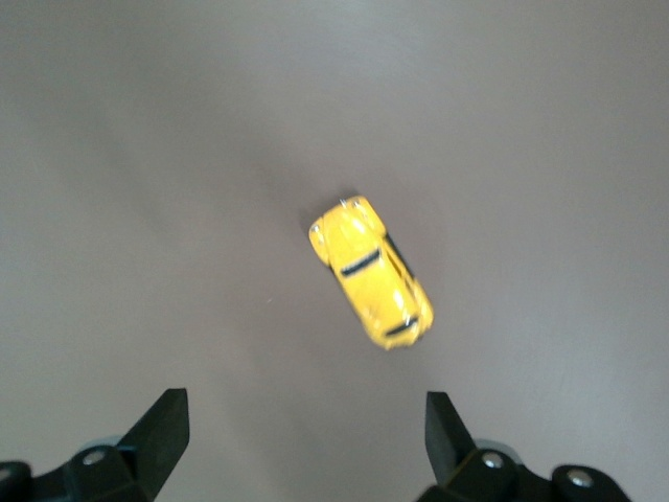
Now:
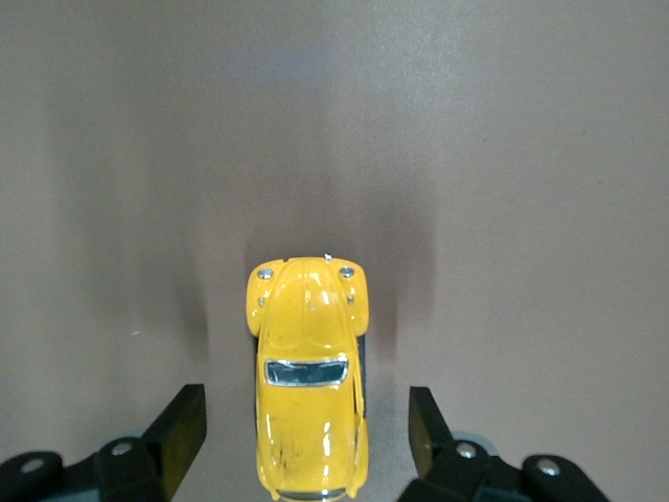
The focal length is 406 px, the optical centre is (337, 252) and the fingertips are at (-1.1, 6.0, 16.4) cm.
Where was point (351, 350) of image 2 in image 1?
[379, 241]
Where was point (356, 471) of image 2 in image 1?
[420, 302]
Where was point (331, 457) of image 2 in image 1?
[398, 300]
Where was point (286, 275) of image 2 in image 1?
[326, 223]
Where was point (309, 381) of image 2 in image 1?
[365, 267]
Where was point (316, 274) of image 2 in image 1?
[340, 214]
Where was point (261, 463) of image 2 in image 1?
[365, 323]
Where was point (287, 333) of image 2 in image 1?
[342, 250]
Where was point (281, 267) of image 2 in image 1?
[321, 220]
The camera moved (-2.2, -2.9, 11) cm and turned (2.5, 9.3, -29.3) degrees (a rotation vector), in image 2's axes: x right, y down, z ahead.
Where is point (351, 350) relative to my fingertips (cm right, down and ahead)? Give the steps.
In image 1: (379, 241)
Lens distortion: small
Corrected for the turn = (379, 241) rotated by (-2.5, -9.3, 29.3) degrees = (311, 263)
Shift in y = 263 − 350 = -87 px
Pixels from centre = 263 − 252 = 11 px
Depth = (focal length × move down − pixels from centre × move ahead) ÷ shift = (406 × (-2.9) − 11 × 11) ÷ (-87) = (-1177.4 − 121) ÷ (-87) = -1298.4 ÷ (-87) = 14.9 cm
Right of the camera = (x − centre x) × depth ÷ focal length = (351 − 337) × 14.9 ÷ 406 = 0.5 cm
Down from the camera = (y − centre y) × depth ÷ focal length = (350 − 252) × 14.9 ÷ 406 = 3.6 cm
Offset = (right, down, depth) − fingertips = (0.5, 3.6, 14.9) − (-1.1, 6.0, 16.4) = (1.6, -2.4, -1.5) cm
Between the fingers? no
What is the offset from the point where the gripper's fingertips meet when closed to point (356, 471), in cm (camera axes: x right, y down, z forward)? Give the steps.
In image 1: (420, 302)
Lens distortion: small
Corrected for the turn = (420, 302) rotated by (-2.5, -9.3, 29.3) degrees = (317, 336)
Shift in y = 336 − 471 = -135 px
Pixels from centre = 336 − 252 = 84 px
Depth = (focal length × move down − pixels from centre × move ahead) ÷ shift = (406 × (-2.9) − 84 × 11) ÷ (-135) = (-1177.4 − 924) ÷ (-135) = -2101.4 ÷ (-135) = 15.6 cm
Right of the camera = (x − centre x) × depth ÷ focal length = (356 − 337) × 15.6 ÷ 406 = 0.7 cm
Down from the camera = (y − centre y) × depth ÷ focal length = (471 − 252) × 15.6 ÷ 406 = 8.4 cm
Offset = (right, down, depth) − fingertips = (0.7, 8.4, 15.6) − (-1.1, 6.0, 16.4) = (1.8, 2.4, -0.8) cm
Between the fingers? no
